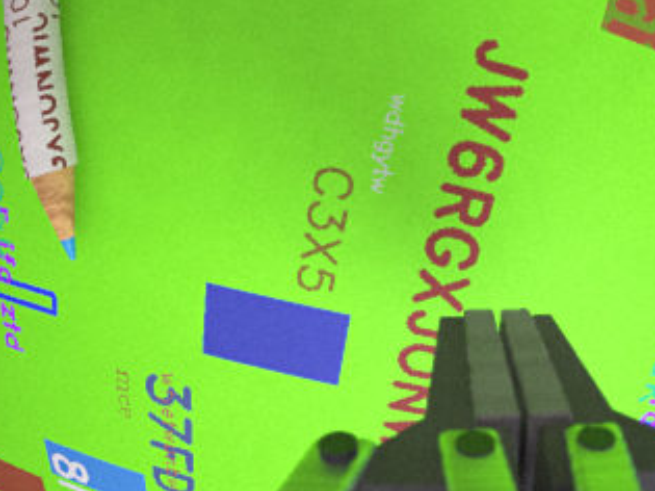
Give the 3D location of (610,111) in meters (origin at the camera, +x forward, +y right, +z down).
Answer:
(0.109, 0.066, -0.034)

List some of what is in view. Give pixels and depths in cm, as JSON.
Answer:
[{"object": "marker", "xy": [38, 61], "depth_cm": 11.8}]

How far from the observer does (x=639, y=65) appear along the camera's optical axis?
10.4cm

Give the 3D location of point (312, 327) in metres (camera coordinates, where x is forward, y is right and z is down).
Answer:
(0.139, -0.004, 0.022)

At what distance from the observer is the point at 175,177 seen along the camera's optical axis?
0.134 meters

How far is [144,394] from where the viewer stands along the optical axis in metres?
0.156

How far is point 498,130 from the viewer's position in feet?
0.381

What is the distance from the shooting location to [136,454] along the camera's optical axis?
16.6cm

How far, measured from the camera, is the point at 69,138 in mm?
128

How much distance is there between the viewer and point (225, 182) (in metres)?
0.132

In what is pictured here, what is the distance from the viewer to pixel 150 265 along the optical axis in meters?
0.142
